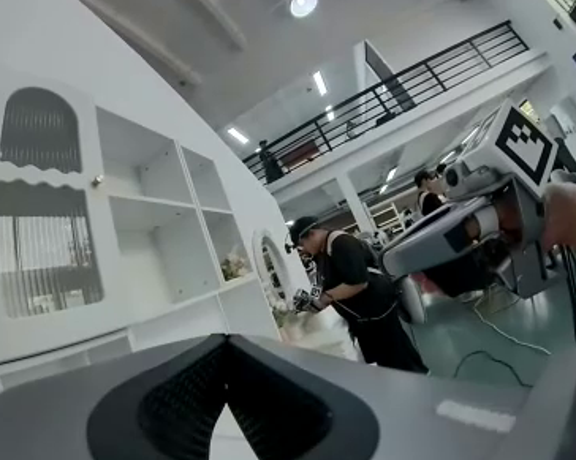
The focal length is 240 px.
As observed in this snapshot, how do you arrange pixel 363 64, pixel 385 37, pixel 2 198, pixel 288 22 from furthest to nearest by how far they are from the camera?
pixel 363 64
pixel 385 37
pixel 288 22
pixel 2 198

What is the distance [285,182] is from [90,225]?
4.128m

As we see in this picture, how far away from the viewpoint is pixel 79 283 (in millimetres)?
316

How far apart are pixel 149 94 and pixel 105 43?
42.1 cm

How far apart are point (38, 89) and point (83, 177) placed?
0.865ft

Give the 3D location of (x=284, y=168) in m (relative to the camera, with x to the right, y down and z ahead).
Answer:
(-0.055, -1.233, 4.754)

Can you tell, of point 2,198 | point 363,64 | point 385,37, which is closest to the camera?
point 2,198

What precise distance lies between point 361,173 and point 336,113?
50.01 inches

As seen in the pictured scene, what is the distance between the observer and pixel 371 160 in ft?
13.231

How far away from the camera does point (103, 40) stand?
886 mm

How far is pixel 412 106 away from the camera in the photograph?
3.974m

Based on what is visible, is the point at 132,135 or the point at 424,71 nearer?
the point at 132,135

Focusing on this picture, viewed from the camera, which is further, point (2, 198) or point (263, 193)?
point (263, 193)

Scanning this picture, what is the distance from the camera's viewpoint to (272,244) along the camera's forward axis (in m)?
2.038

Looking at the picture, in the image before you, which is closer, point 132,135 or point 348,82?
point 132,135

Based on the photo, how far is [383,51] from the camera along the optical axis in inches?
165.27

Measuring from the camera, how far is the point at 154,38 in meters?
2.937

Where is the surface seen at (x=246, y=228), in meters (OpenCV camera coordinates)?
(-0.299, -0.011, 1.711)

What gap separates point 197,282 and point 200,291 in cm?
3.6

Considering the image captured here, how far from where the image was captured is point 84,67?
0.696m

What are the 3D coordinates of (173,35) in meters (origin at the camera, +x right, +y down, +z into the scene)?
(-1.758, -3.389, 3.059)

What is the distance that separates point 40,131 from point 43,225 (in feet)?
0.730

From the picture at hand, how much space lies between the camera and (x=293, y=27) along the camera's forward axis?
3734mm
